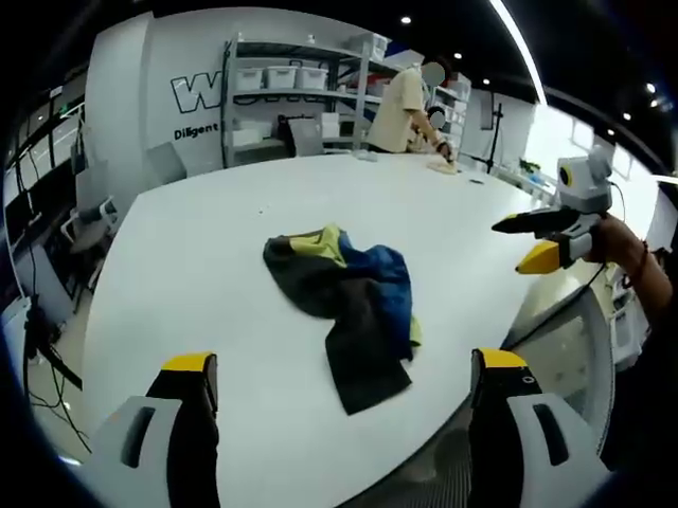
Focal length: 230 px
**Question:** distance camera the point at (415, 232)
Answer in a sentence.
**Answer:** Relative to the camera, the point at (415, 232) sits at a depth of 54.5 centimeters.

**Question:** Range to the point at (286, 413)? Answer in a sentence.
**Answer:** The point at (286, 413) has a depth from the camera of 19.6 centimeters.

**Question:** Q: distance between the point at (433, 222) and the point at (417, 323)? Answer in a sentence.
**Answer:** The point at (417, 323) lies at a distance from the point at (433, 222) of about 38.7 centimeters.

**Question:** Tell me how far into the scene the point at (433, 222) sits, measured from the camera. Answer in a sentence.
**Answer:** Measured from the camera, the point at (433, 222) is 60.2 centimeters away.

**Question:** Please tell me the depth of the point at (328, 130) as seen from the camera. Answer in a sentence.
**Answer:** The distance between the lens and the point at (328, 130) is 233.2 centimeters.

